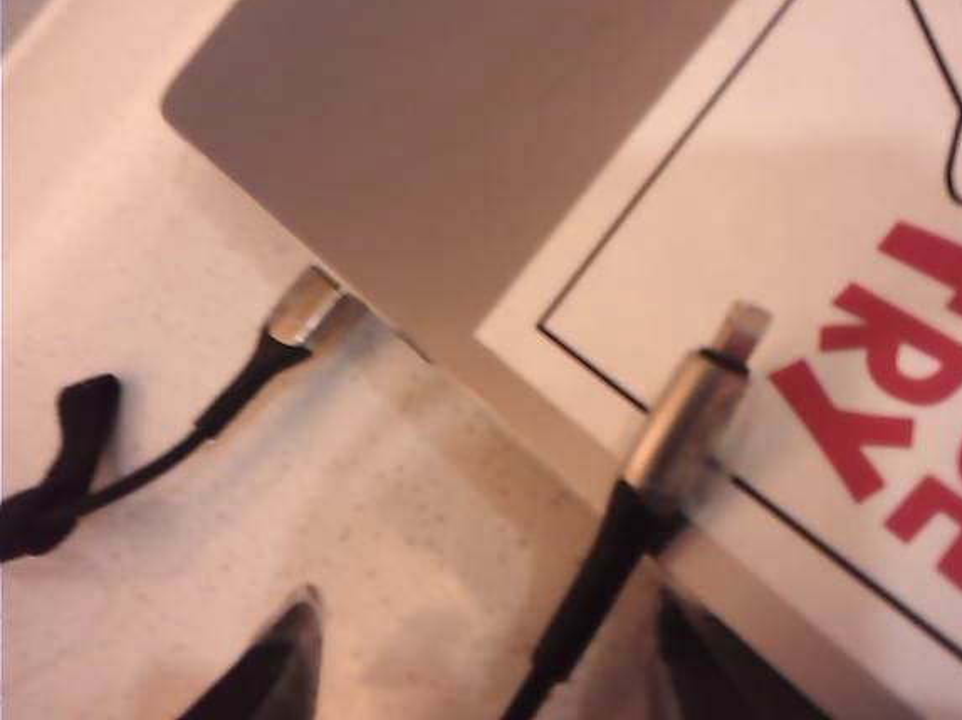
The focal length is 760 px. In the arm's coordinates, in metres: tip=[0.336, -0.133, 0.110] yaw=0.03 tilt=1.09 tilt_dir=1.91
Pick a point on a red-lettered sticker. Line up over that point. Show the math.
Red-lettered sticker: pixel (937, 396)
Where the gripper would land: (578, 646)
Gap right in the image ≈ 0.056 m
Gap up in the image ≈ 0.021 m
Image right, in the arm's axes = (cos(yaw), sin(yaw)) = (cos(0.03), sin(0.03)) = (1.000, 0.030)
Image up, in the arm's axes = (-sin(yaw), cos(yaw)) = (-0.030, 1.000)
Move = gap right × image right + gap up × image up = 0.056 × (1.000, 0.030) + 0.021 × (-0.030, 1.000) = (0.055, 0.023) m
Target = tip + move = (0.336, -0.133) + (0.055, 0.023) = (0.391, -0.110) m
Distance to move = √(0.055² + 0.023²) = 0.060 m
Already lined up (within 0.02 m)? 0.060 ≥ 0.02, so no
